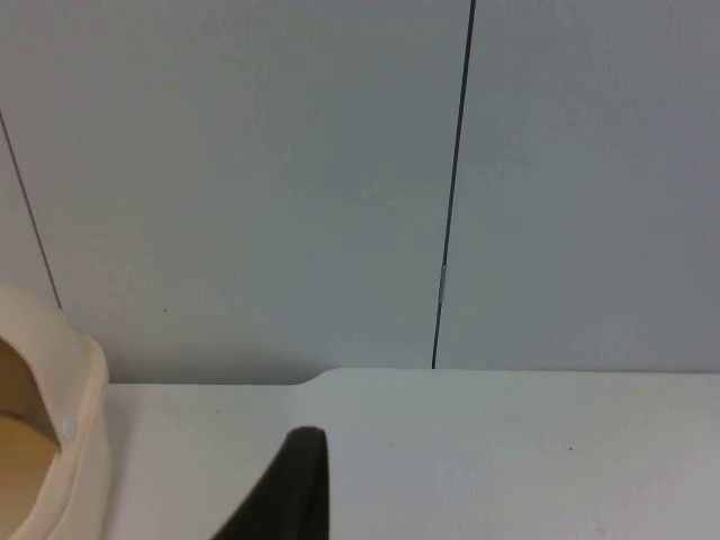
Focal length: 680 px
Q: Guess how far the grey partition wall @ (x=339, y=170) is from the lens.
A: ~0.587 m.
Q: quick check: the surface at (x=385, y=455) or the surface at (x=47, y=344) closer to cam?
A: The surface at (x=47, y=344).
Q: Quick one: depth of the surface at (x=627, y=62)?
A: ~0.526 m.
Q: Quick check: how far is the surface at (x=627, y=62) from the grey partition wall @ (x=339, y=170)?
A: ~0.239 m.
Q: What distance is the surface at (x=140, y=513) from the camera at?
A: ~0.597 m.
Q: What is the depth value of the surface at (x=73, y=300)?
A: ~0.685 m.
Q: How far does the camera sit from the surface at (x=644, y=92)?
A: ~0.542 m.
